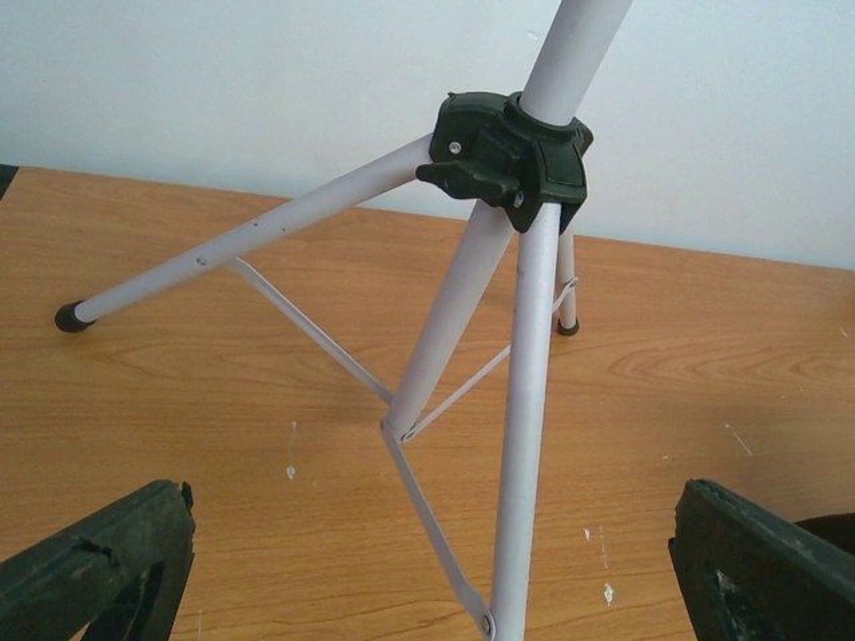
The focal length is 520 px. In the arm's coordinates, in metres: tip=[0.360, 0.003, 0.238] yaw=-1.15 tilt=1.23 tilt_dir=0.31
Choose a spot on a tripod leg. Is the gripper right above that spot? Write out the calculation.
Tripod leg: pixel (539, 243)
Going straight down, the gripper lands: below the picture
Error right in the picture ≈ 0.038 m
Error up in the picture ≈ 0.097 m
Picture right, in the arm's axes = (cos(yaw), sin(yaw)) = (cos(-1.15), sin(-1.15)) = (0.408, -0.913)
Picture up, in the arm's axes = (-sin(yaw), cos(yaw)) = (0.913, 0.408)
Move = error right × picture right + error up × picture up = 0.038 × (0.408, -0.913) + 0.097 × (0.913, 0.408) = (0.104, 0.005) m
New position = tip + move = (0.360, 0.003) + (0.104, 0.005) = (0.464, 0.008) m
Distance to move = √(0.104² + 0.005²) = 0.104 m
Lined up (within 0.02 m)? 0.104 ≥ 0.02, so no
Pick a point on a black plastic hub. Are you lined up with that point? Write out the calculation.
Black plastic hub: pixel (500, 156)
Going straight down, the gripper lands: below the picture
Error right in the picture ≈ 0.019 m
Error up in the picture ≈ 0.113 m
Picture right, in the arm's axes = (cos(yaw), sin(yaw)) = (cos(-1.15), sin(-1.15)) = (0.408, -0.913)
Picture up, in the arm's axes = (-sin(yaw), cos(yaw)) = (0.913, 0.408)
Move = error right × picture right + error up × picture up = 0.019 × (0.408, -0.913) + 0.113 × (0.913, 0.408) = (0.111, 0.029) m
New position = tip + move = (0.360, 0.003) + (0.111, 0.029) = (0.471, 0.032) m
Distance to move = √(0.111² + 0.029²) = 0.115 m
Lined up (within 0.02 m)? 0.115 ≥ 0.02, so no
